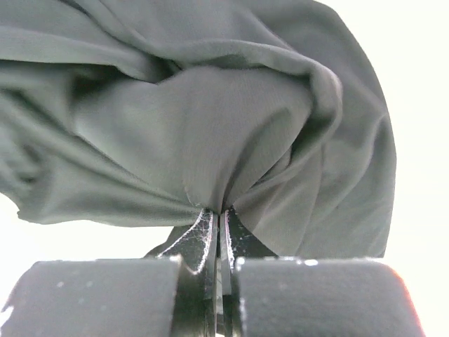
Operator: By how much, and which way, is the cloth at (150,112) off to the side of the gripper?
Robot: The side offset from the fingertips to the cloth works out to 4.0 cm left.
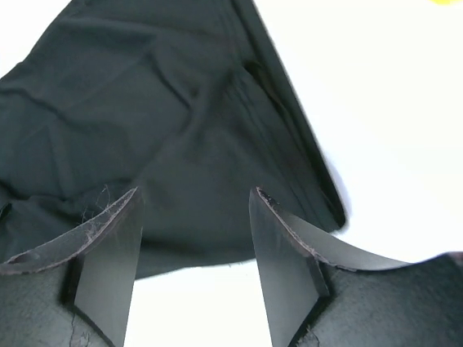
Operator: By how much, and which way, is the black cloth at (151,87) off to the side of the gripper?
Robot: The side offset from the fingertips to the black cloth works out to 4.2 cm left.
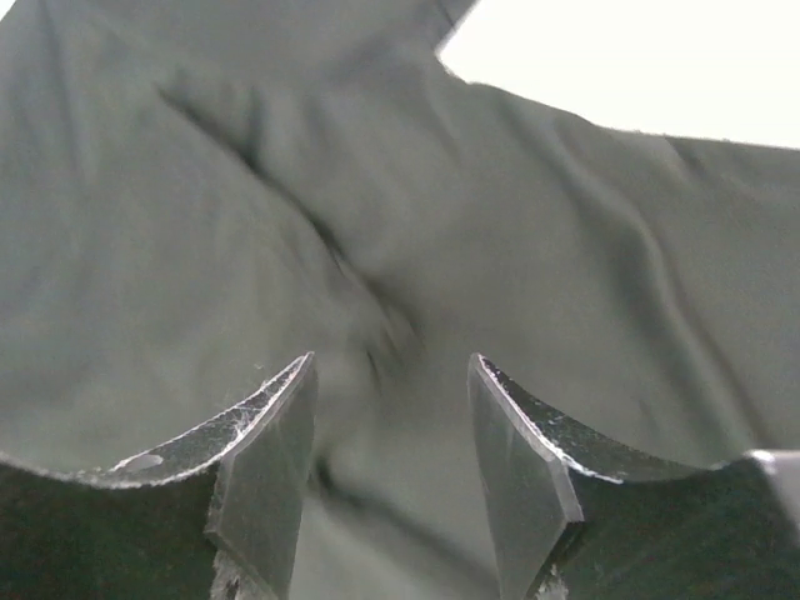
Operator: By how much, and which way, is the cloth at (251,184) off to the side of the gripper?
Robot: The side offset from the fingertips to the cloth works out to 5.6 cm left.
